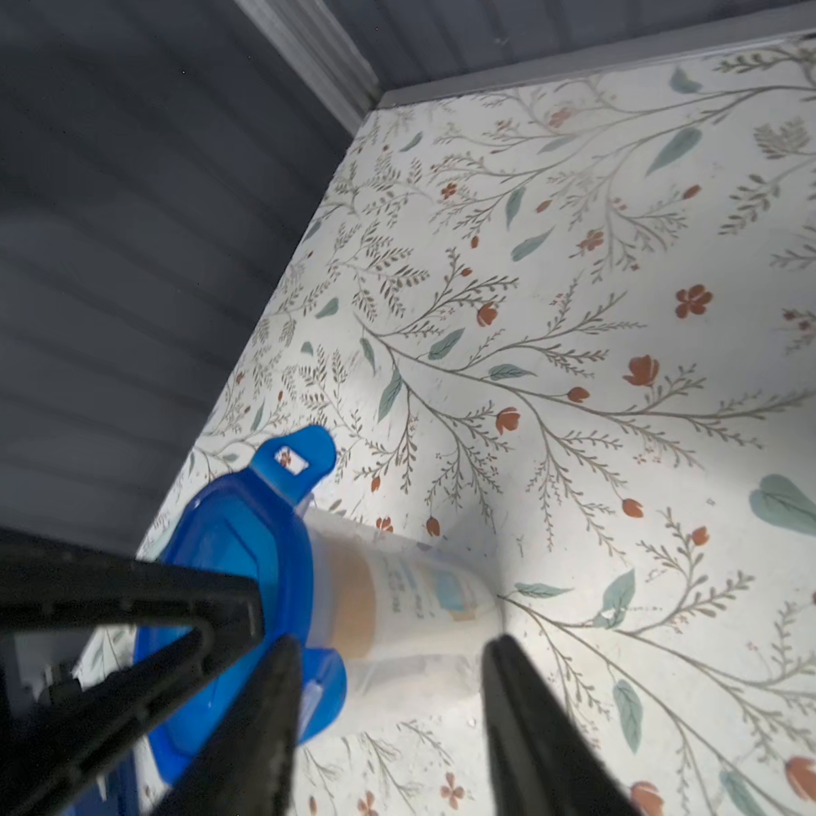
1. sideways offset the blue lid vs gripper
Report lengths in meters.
left by 0.059
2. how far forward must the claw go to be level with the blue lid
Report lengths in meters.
0.051
